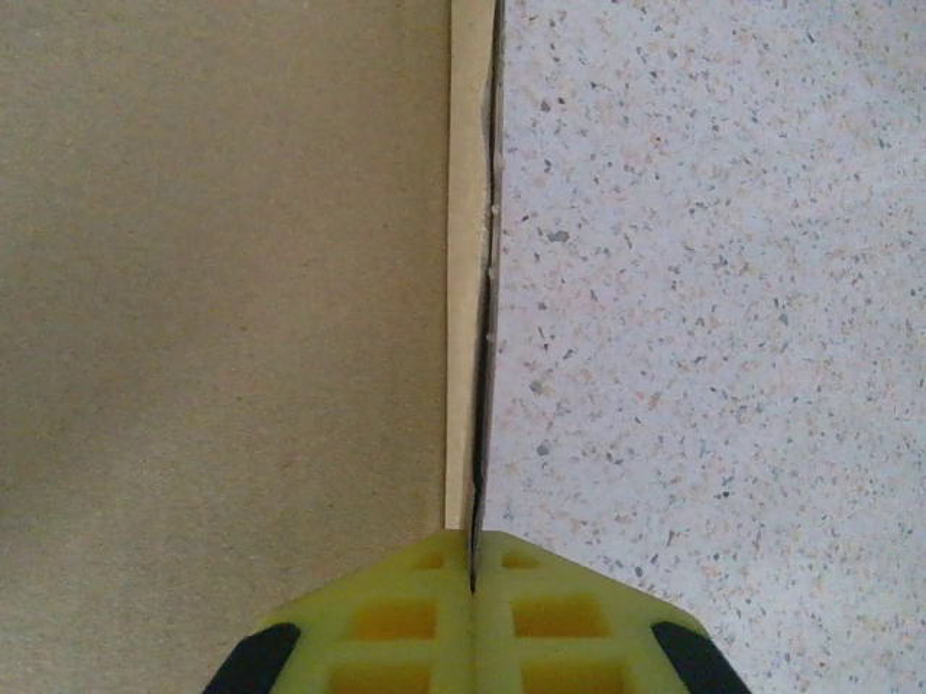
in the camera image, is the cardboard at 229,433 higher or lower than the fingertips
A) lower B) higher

B) higher

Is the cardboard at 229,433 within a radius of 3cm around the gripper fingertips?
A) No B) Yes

A) No

